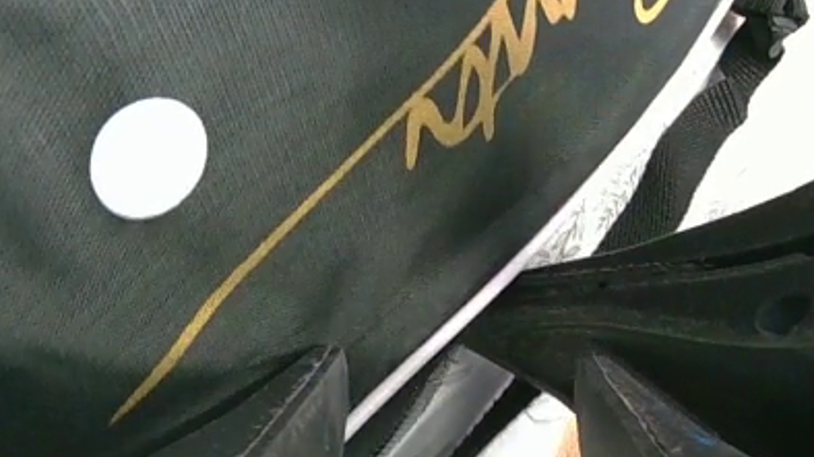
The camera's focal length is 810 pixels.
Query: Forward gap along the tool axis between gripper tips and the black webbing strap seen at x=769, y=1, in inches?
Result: 6.7 in
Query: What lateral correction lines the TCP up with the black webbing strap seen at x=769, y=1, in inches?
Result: right by 4.1 in
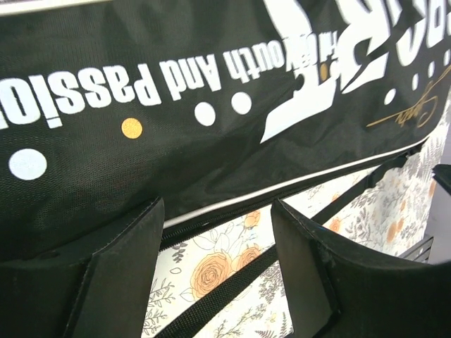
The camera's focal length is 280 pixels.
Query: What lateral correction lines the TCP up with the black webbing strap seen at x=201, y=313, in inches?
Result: left by 0.5 in
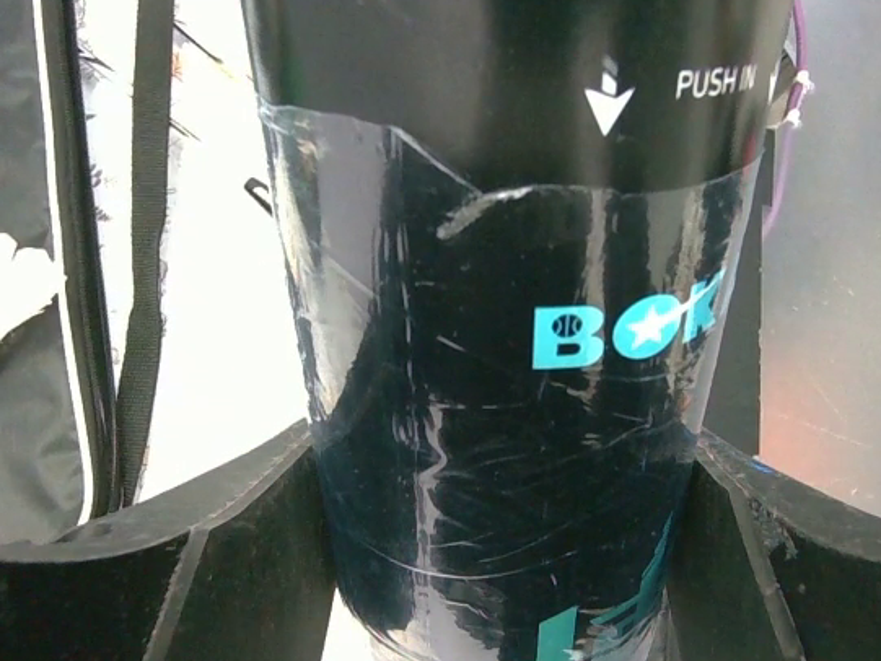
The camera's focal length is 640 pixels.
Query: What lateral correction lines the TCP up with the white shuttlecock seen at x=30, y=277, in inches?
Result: left by 9.0 in
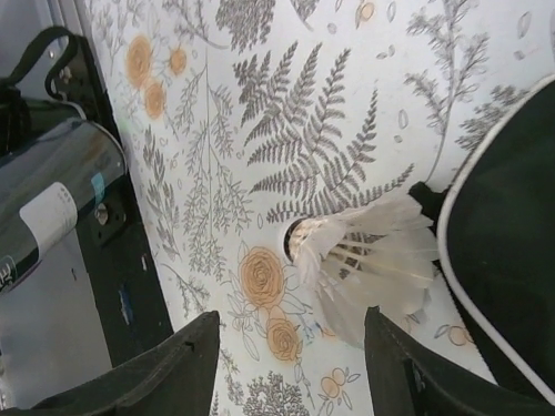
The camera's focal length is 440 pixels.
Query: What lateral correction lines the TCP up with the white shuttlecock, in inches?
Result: right by 1.4 in
